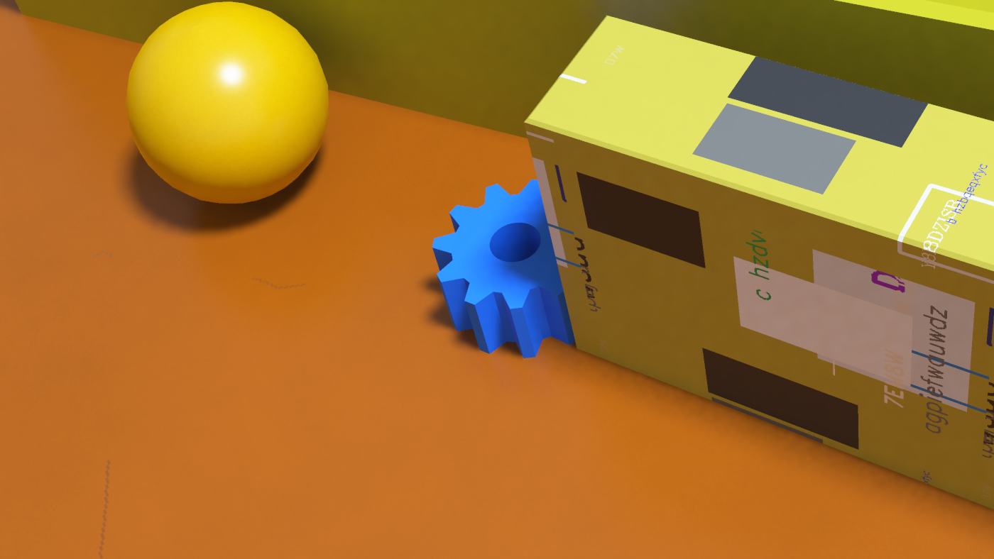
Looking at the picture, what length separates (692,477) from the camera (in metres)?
0.386

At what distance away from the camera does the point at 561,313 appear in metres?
0.407

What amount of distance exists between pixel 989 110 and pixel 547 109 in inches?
4.17

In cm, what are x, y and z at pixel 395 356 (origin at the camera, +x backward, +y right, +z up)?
(-42.5, -2.7, -2.0)

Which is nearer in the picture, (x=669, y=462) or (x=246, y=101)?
(x=669, y=462)

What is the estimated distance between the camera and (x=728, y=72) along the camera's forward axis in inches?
13.78

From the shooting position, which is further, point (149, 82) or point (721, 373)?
point (149, 82)

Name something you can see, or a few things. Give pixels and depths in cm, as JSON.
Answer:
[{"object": "gear", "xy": [503, 272], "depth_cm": 41.0}]

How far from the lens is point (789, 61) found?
0.394 metres

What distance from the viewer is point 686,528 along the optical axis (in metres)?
0.377

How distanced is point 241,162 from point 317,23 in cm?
5.9

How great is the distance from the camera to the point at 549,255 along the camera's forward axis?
41.1 centimetres

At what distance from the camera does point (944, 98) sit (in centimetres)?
37.9

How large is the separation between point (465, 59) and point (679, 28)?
0.074 m

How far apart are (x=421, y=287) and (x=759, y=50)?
0.112m

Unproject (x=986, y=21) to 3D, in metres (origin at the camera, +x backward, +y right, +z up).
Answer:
(-0.359, 0.109, 0.057)

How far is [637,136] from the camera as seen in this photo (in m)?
0.343

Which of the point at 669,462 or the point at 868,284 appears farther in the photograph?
the point at 669,462
